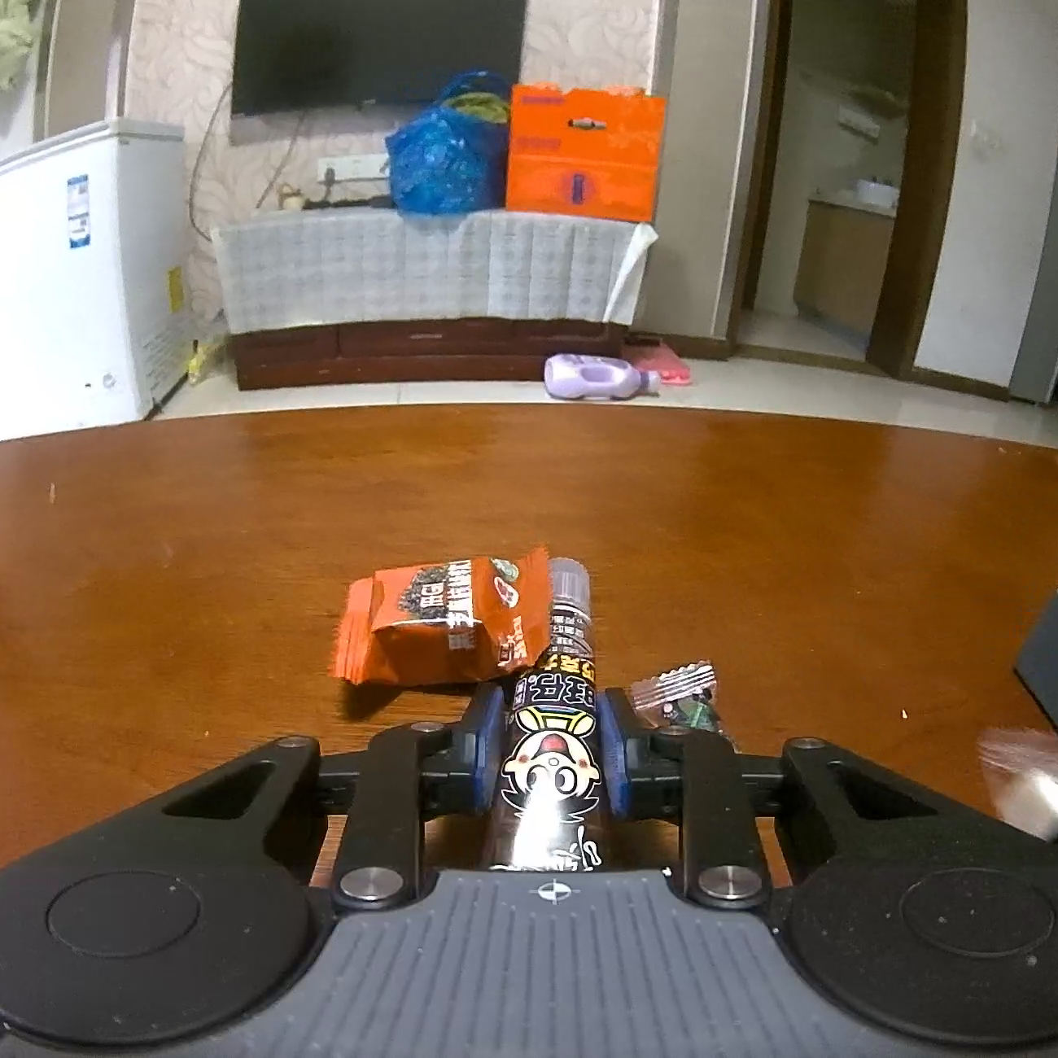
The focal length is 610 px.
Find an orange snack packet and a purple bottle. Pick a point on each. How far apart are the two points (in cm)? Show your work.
Orange snack packet: at (469, 618), depth ≈ 18.7 cm
Purple bottle: at (574, 376), depth ≈ 168.5 cm
Offset in the image plane ≈ 53.7 cm
Depth offset = 168.5 − 18.7 = 149.8 cm
Straight-line distance = √(offset in the image plane² + depth offset²) = √(53.7² + 149.8²) = 159.1 cm
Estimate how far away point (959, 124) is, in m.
1.736
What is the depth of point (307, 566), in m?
0.243
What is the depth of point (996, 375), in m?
2.558
